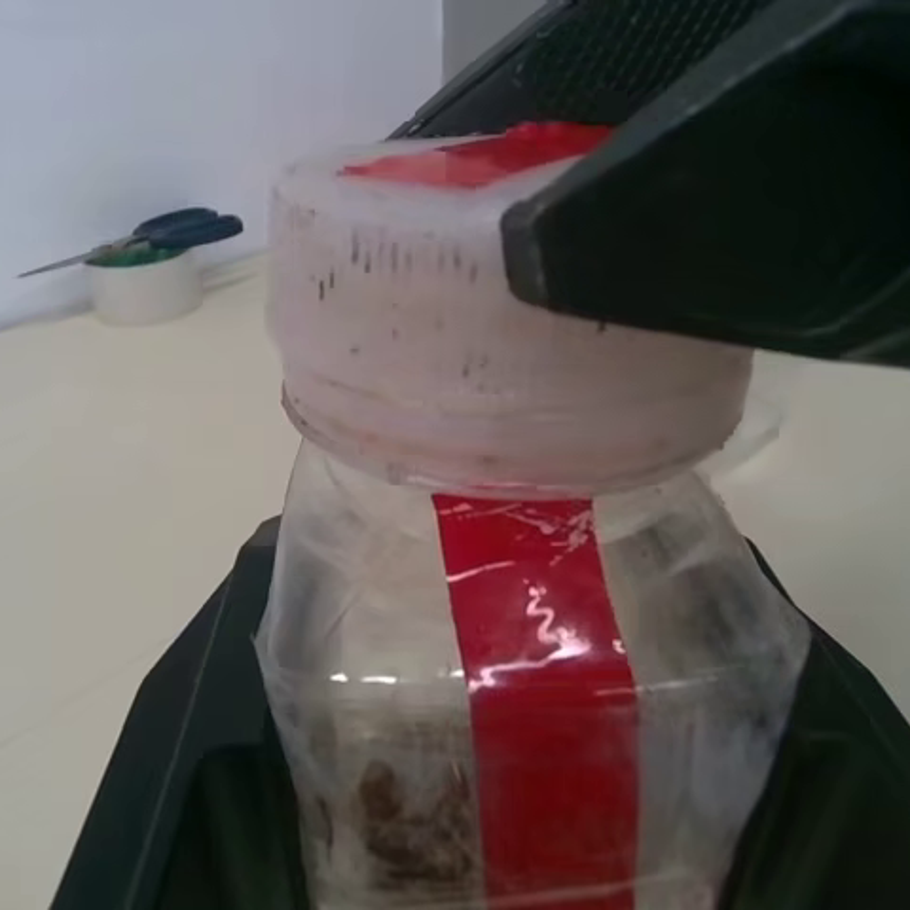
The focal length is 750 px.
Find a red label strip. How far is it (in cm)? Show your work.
Location: (539, 639)
Opposite edges: (470, 711), (634, 689)
Size in pixels = sqrt((634 - 470)**2 + (711 - 689)**2) = 165 px
Physical size ~ 1.2 cm
Depth = focal length * physical size / size in pixels = 750 * 1.2 / 165 = 5.5 cm
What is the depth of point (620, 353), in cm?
5.6
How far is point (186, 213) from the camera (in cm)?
64.1
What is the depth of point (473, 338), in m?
0.055
